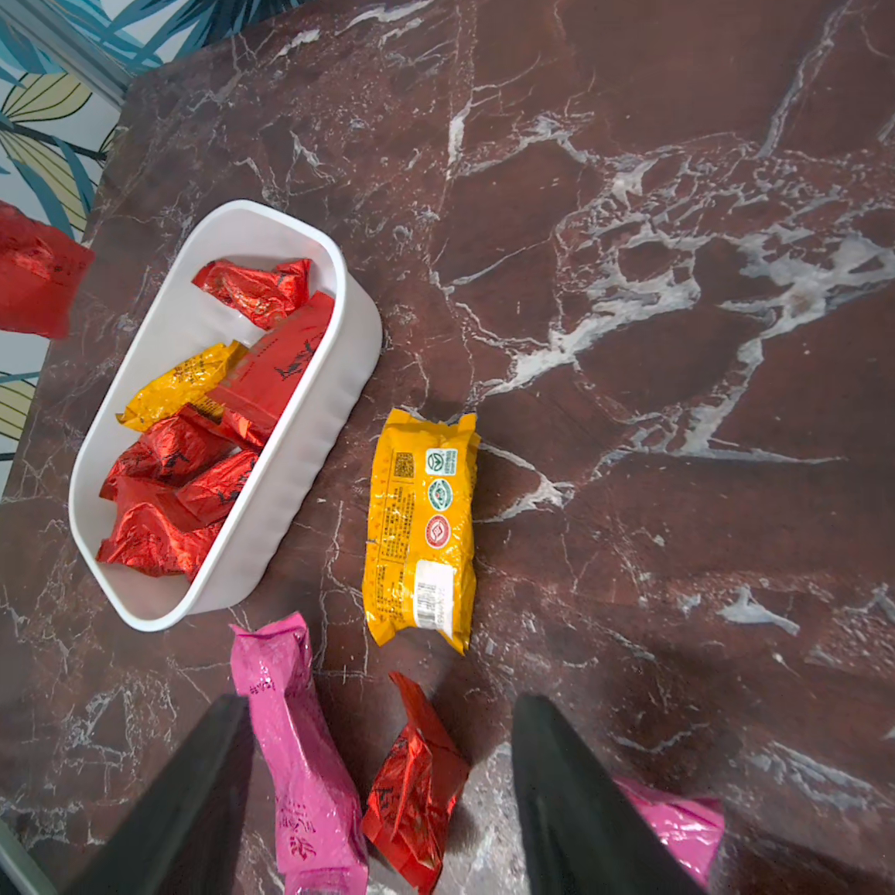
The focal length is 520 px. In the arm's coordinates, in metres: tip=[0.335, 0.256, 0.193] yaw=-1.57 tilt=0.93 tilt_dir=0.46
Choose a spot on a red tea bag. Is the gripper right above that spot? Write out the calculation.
Red tea bag: pixel (423, 773)
Spot straight below the gripper: (576, 663)
Error right in the image ≈ -0.063 m
Error up in the image ≈ -0.044 m
Image right, in the arm's axes = (cos(yaw), sin(yaw)) = (cos(-1.57), sin(-1.57)) = (0.001, -1.000)
Image up, in the arm's axes = (-sin(yaw), cos(yaw)) = (1.000, 0.001)
Move = error right × image right + error up × image up = -0.063 × (0.001, -1.000) + (-0.044) × (1.000, 0.001) = (-0.044, 0.063) m
Goal = tip + move = (0.335, 0.256) + (-0.044, 0.063) = (0.291, 0.319) m
Distance to move = √((-0.044)² + 0.063²) = 0.077 m
Lined up (within 0.02 m)? 0.077 ≥ 0.02, so no
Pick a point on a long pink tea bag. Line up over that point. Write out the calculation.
Long pink tea bag: pixel (320, 838)
Spot straight below the gripper: (576, 663)
Error right in the image ≈ -0.124 m
Error up in the image ≈ -0.079 m
Image right, in the arm's axes = (cos(yaw), sin(yaw)) = (cos(-1.57), sin(-1.57)) = (0.001, -1.000)
Image up, in the arm's axes = (-sin(yaw), cos(yaw)) = (1.000, 0.001)
Move = error right × image right + error up × image up = -0.124 × (0.001, -1.000) + (-0.079) × (1.000, 0.001) = (-0.079, 0.124) m
Goal = tip + move = (0.335, 0.256) + (-0.079, 0.124) = (0.256, 0.380) m
Distance to move = √((-0.079)² + 0.124²) = 0.147 m
Lined up before moving (within 0.02 m)? 0.147 ≥ 0.02, so no
